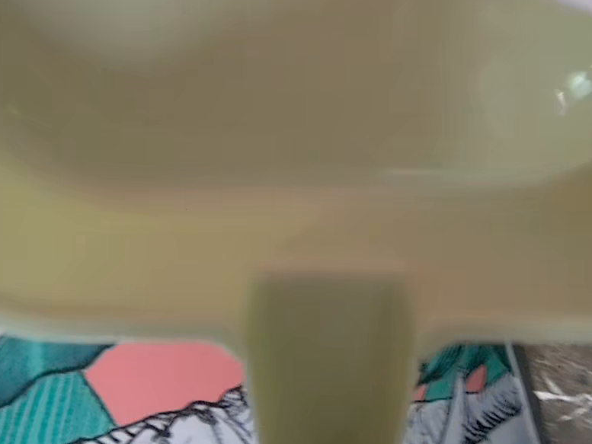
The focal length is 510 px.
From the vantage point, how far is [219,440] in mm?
369

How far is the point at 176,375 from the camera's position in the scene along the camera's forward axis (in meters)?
0.361

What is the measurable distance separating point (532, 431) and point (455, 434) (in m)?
0.103

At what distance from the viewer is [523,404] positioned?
50.6 centimetres

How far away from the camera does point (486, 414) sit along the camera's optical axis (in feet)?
1.591

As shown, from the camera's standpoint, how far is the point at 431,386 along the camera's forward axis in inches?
18.07

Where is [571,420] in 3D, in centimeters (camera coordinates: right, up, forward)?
(22.3, -14.9, 41.0)

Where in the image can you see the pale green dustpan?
(168, 65)

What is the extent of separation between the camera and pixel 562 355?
1.318 ft

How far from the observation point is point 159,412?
35.4 cm

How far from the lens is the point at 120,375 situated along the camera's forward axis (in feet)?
1.136

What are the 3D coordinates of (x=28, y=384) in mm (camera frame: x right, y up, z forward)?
(-158, -90, 323)
